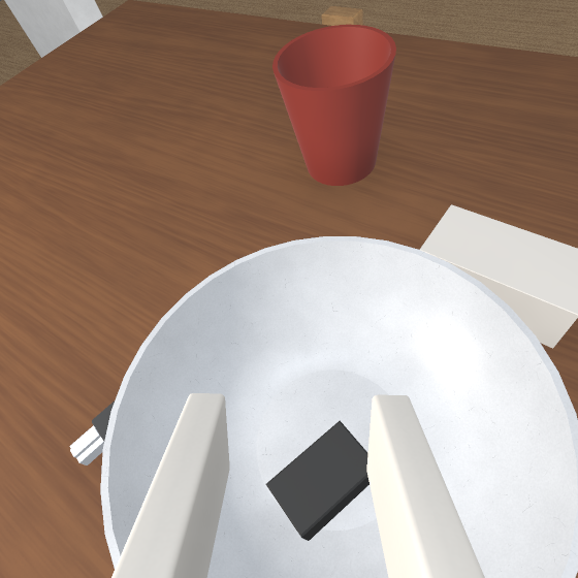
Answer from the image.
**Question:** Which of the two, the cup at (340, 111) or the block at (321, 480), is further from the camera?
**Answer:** the cup

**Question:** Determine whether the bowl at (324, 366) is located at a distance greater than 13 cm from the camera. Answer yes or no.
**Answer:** yes

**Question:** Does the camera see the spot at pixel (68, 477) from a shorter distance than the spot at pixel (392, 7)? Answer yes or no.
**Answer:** yes

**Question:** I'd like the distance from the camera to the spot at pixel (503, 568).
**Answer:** 14.0 cm

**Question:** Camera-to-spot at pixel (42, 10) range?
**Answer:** 146.7 cm

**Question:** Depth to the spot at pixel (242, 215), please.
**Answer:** 29.7 cm

